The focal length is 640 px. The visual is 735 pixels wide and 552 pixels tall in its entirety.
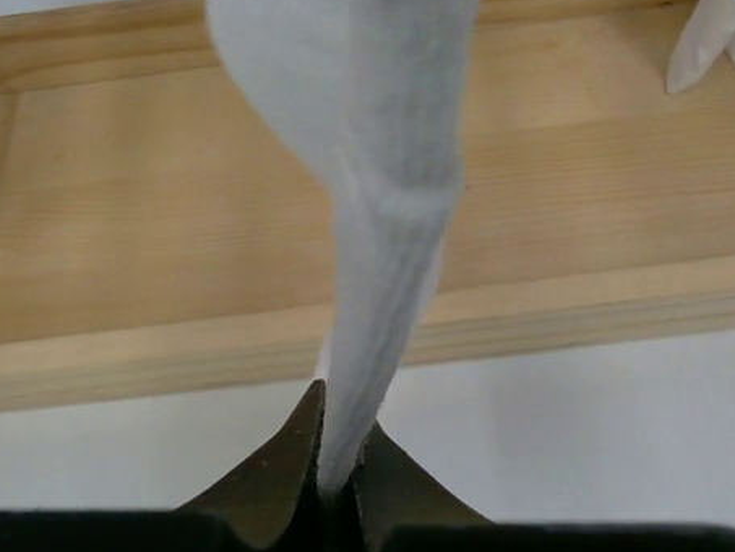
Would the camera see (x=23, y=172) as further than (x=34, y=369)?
Yes

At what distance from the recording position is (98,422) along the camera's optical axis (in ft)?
1.03

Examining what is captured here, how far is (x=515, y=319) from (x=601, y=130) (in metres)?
0.16

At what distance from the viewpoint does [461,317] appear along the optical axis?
0.28m

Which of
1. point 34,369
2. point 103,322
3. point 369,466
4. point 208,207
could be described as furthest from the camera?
point 208,207

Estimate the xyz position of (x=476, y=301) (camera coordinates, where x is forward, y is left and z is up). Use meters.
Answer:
(0.280, -0.047, -0.011)

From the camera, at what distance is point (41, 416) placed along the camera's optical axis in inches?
12.50

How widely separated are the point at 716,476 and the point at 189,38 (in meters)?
0.38

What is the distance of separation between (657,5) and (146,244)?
0.35 metres

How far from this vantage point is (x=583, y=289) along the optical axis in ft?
0.92

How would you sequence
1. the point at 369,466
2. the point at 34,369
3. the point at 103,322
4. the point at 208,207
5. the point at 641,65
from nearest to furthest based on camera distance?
the point at 369,466 → the point at 34,369 → the point at 103,322 → the point at 208,207 → the point at 641,65

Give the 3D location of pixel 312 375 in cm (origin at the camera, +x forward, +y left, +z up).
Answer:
(31.5, 2.8, -5.0)

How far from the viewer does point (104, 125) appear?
15.76 inches

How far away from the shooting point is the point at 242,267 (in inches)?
13.67

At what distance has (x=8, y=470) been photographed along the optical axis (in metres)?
0.30

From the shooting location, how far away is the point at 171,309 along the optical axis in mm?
338

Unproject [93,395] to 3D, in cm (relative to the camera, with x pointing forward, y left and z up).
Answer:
(30.8, 13.6, -5.9)

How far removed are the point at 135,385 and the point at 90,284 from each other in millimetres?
78

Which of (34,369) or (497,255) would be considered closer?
(34,369)

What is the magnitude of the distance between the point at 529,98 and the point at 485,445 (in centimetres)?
21.2

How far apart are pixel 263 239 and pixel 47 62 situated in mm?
190

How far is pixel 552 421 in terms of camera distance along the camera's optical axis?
302mm

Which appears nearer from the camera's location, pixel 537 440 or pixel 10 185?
pixel 537 440
